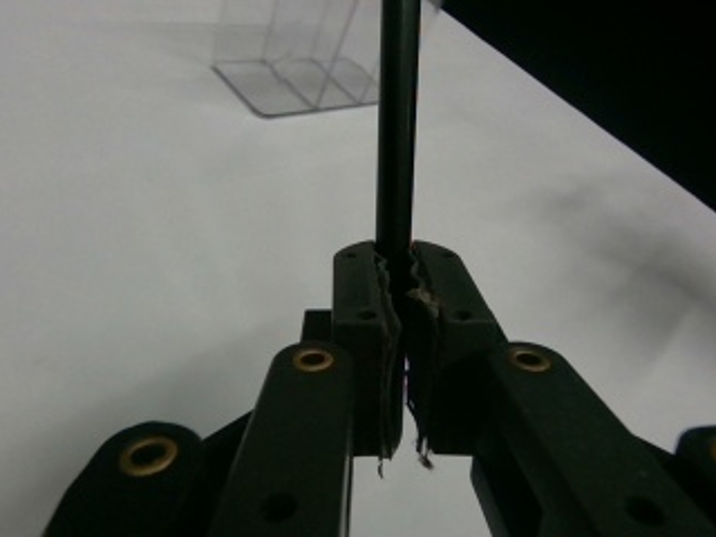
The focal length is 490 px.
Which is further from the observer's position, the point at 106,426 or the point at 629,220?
the point at 629,220

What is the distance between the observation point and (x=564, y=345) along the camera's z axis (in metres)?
0.25

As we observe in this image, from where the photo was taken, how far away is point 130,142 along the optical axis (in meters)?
0.23

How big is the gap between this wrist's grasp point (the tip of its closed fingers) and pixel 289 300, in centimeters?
9.7

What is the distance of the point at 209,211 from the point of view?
21.9 cm

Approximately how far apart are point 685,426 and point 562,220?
0.490 ft

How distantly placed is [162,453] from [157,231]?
16.2 centimetres

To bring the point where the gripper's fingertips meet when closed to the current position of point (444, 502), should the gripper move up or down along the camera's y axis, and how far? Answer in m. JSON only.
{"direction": "down", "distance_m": 0.075}

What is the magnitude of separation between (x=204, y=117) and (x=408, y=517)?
22.0cm

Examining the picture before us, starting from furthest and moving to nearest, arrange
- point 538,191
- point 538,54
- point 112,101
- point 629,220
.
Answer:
1. point 538,54
2. point 629,220
3. point 538,191
4. point 112,101

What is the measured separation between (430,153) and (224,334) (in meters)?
0.21

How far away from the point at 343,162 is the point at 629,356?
194 mm

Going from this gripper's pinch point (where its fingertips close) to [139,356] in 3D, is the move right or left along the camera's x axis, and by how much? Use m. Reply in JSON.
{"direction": "left", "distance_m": 0.081}

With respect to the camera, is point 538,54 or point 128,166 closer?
point 128,166

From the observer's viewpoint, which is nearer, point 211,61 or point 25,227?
point 25,227

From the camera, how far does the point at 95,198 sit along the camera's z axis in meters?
0.20

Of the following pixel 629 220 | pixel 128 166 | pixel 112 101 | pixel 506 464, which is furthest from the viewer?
pixel 629 220

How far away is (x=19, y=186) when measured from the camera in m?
0.19

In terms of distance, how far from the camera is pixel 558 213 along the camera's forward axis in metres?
0.35

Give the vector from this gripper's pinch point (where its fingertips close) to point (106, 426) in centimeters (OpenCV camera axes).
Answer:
(-8.3, 4.0, 3.1)

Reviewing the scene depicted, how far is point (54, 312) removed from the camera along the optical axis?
0.16m

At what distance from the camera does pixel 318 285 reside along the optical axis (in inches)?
8.47

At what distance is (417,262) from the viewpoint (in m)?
0.09

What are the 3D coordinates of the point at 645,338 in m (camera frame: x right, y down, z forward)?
(0.168, 0.041, 0.286)

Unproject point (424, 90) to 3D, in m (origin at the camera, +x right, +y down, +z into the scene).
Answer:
(0.054, -0.147, 0.401)

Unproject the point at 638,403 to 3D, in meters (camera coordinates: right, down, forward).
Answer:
(0.141, 0.068, 0.246)

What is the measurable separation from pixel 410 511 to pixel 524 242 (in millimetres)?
191
